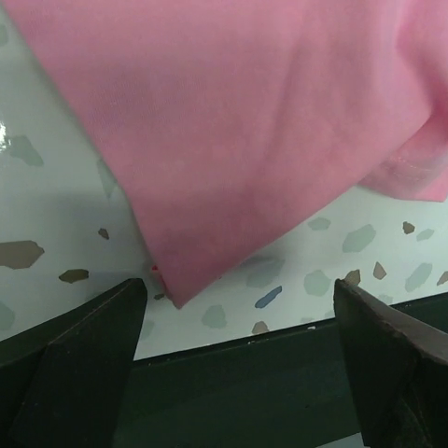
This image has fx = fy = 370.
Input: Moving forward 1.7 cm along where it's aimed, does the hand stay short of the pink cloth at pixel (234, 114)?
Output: Yes.
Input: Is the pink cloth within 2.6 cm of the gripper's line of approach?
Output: No.
